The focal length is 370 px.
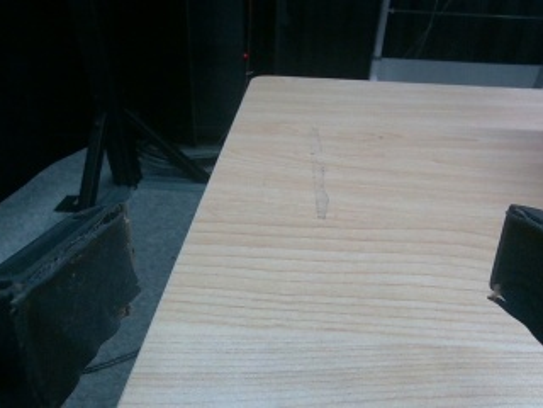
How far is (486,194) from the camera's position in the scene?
0.252 meters

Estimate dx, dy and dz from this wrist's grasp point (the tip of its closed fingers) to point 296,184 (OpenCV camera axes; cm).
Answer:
(0.6, -2.1, 14.5)

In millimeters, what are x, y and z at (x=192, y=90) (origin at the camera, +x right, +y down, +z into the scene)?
(-278, -398, 1306)

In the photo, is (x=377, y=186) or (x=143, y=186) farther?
(x=143, y=186)

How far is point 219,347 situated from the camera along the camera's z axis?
152 mm

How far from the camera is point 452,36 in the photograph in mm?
1066

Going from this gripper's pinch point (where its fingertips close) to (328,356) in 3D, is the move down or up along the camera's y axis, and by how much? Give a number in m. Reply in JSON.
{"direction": "down", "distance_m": 0.055}

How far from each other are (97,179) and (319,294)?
102.0 centimetres

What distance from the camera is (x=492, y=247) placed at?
0.206 meters

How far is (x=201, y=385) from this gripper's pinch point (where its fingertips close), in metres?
0.077

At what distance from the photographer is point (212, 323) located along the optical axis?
16.2 cm

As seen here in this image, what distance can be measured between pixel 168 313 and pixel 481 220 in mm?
192

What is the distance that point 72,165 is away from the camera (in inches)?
52.92

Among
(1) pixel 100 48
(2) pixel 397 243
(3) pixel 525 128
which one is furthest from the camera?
(1) pixel 100 48

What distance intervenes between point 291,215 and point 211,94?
1171 mm

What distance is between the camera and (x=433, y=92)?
43.7 cm

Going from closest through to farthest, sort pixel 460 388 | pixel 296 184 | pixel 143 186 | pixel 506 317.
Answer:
pixel 460 388 → pixel 506 317 → pixel 296 184 → pixel 143 186

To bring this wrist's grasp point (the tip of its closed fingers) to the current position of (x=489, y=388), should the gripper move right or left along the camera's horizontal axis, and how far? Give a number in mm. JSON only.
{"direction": "right", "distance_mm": 72}

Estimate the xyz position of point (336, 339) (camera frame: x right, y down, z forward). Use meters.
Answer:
(0.028, 0.058, 0.156)

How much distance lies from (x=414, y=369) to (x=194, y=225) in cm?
13.7

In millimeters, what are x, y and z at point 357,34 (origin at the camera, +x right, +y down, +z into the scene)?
(259, -510, 1104)

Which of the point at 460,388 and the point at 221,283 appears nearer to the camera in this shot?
the point at 460,388

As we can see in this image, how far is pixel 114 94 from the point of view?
100.3cm

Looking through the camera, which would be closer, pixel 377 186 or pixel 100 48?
pixel 377 186

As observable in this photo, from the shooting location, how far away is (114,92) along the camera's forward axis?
1002 mm

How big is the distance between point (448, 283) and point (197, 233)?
13.7 cm

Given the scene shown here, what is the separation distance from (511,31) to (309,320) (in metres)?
1.236
